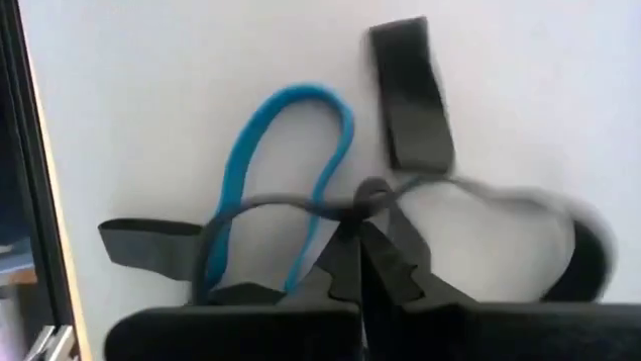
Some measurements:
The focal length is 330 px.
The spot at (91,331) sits 7.0 inches from the camera.
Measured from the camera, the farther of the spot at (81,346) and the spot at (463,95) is the spot at (81,346).
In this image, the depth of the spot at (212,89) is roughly 5.8 inches.
